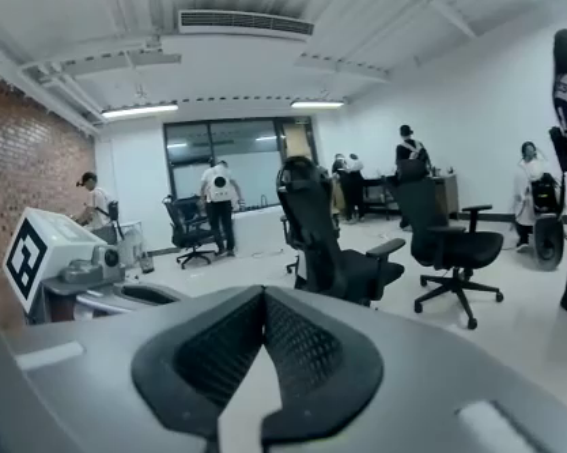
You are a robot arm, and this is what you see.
How far into the scene is the spot at column 99, row 208, counting from the camera, in meters? Reply in plain English.
2.00 m.

Kindly provide the distance between the spot at column 264, row 135 and the spot at column 397, row 11. Report lengths in meters. Reply in plain English.
Somewhere around 3.49 m.

distance camera the spot at column 341, row 42
Report lengths in meters. Reply in plain English.
About 2.16 m from the camera.

What distance is the spot at column 264, row 135 from the camera at, in meters? Reply in plain English.
4.35 m, roughly.

Estimate the distance from the camera to the spot at column 189, row 119. Report lengths in meters. Reply in plain English.
Somewhere near 3.58 m.

depth of the spot at column 113, row 109
Report lengths in meters. Reply in plain English.
It's 2.11 m away.

How far does the spot at column 341, row 42 sit from the spot at column 148, row 78, in meters? Reply in plain English.
Estimated: 2.97 m.

